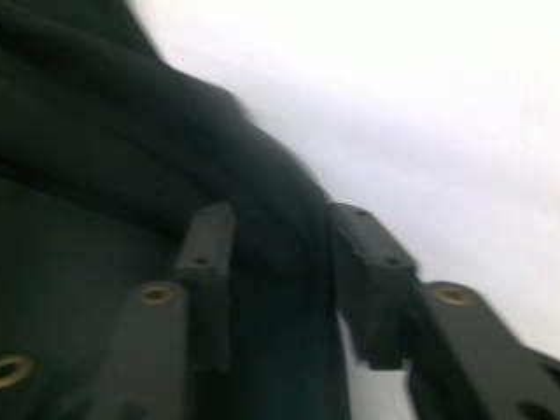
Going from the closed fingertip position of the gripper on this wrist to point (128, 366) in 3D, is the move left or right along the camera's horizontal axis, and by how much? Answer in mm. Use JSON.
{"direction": "left", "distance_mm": 20}

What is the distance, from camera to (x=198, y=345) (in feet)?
0.25

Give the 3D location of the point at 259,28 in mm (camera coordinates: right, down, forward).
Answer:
(-10, -90, 188)

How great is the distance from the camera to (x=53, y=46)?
0.15 metres

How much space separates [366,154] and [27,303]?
0.459 feet

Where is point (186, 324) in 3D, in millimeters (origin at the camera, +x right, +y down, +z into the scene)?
(-16, 19, 62)

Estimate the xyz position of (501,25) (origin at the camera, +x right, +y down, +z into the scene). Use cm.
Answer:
(11.0, -9.3, 20.0)

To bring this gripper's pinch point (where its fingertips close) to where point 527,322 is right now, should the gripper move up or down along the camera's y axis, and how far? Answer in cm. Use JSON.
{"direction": "down", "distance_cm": 3.1}

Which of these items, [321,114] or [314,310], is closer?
[314,310]

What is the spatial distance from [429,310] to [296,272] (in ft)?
0.20

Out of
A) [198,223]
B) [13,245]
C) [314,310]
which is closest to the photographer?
[198,223]

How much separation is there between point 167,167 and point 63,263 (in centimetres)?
5.3

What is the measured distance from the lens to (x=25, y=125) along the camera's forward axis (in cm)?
15.5

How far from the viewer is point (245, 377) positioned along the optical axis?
10.9 centimetres

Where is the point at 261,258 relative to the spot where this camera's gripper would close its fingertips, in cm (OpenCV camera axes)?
(-0.5, 1.0, 1.6)

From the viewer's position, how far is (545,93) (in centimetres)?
18.1

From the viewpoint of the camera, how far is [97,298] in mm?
130

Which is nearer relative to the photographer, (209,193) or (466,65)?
(209,193)

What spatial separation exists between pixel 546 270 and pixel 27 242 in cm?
19.2

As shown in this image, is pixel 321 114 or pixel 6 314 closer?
pixel 6 314

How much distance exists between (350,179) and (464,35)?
103mm

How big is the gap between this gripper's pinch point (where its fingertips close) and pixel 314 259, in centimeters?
1.6

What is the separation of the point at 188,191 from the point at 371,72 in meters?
0.10

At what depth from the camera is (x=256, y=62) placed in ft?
0.59

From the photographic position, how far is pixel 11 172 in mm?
154

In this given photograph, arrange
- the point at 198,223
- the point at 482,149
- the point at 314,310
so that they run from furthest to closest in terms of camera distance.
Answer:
the point at 482,149, the point at 314,310, the point at 198,223

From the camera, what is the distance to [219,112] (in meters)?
0.15
